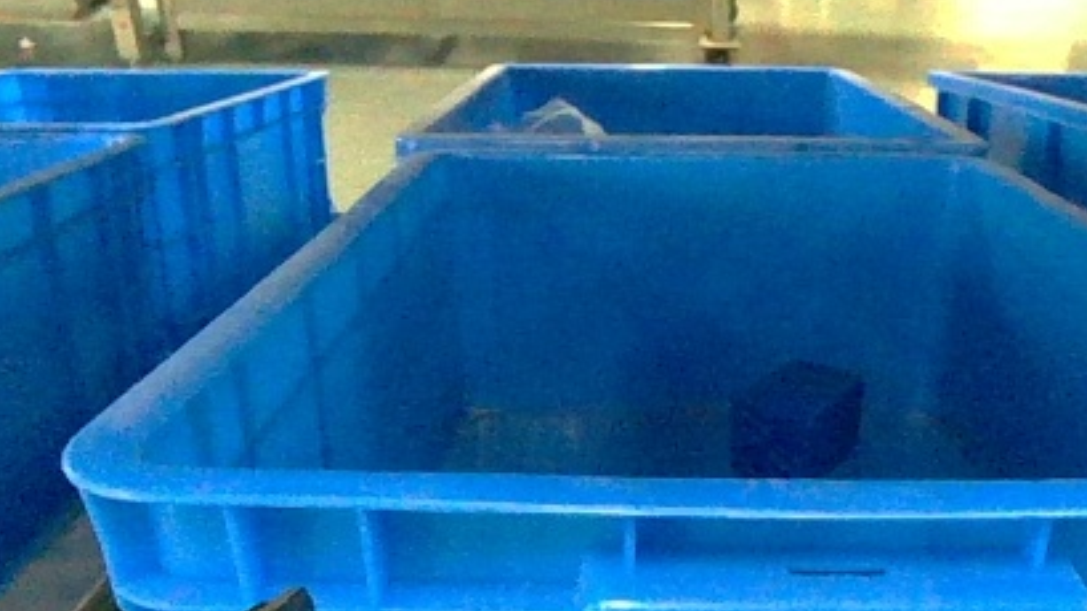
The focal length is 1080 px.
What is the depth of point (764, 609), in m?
0.212
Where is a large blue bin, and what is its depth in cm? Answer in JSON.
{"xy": [777, 110], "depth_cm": 101.3}
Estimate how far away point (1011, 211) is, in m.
0.543
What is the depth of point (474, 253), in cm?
61.9
